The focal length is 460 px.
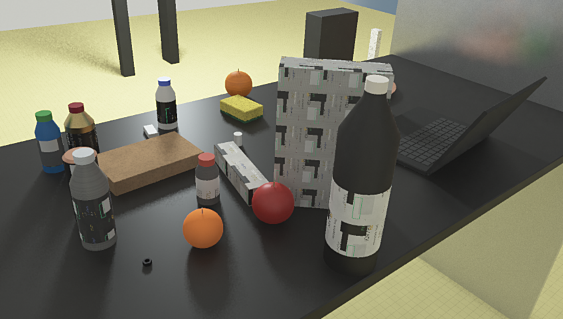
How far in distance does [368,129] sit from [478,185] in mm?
488

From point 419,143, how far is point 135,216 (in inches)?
26.44

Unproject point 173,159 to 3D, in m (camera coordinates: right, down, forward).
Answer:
(-0.223, 0.001, 0.954)

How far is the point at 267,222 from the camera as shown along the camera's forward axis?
814mm

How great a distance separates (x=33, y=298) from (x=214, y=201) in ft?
1.096

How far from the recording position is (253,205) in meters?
0.815

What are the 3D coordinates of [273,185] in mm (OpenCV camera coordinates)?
(-13, 45, 810)

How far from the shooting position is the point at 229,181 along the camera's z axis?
0.952 metres

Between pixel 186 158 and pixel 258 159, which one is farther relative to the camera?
pixel 258 159

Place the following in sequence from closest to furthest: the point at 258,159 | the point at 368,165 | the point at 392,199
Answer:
1. the point at 368,165
2. the point at 392,199
3. the point at 258,159

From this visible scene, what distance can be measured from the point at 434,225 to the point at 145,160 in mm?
582

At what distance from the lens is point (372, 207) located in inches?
26.13

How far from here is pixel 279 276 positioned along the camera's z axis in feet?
2.368

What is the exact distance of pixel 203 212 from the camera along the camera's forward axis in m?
0.753

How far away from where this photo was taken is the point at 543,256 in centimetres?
153.1

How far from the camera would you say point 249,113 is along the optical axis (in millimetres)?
1188

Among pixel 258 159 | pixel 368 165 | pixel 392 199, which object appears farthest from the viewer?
pixel 258 159

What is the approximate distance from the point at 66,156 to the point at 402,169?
0.677m

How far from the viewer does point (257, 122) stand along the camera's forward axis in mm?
1199

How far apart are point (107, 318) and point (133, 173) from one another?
32.9 centimetres

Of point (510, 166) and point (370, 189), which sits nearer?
point (370, 189)

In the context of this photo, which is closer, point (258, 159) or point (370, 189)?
point (370, 189)

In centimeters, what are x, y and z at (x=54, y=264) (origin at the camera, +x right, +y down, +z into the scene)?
(-35.4, 16.4, 72.1)
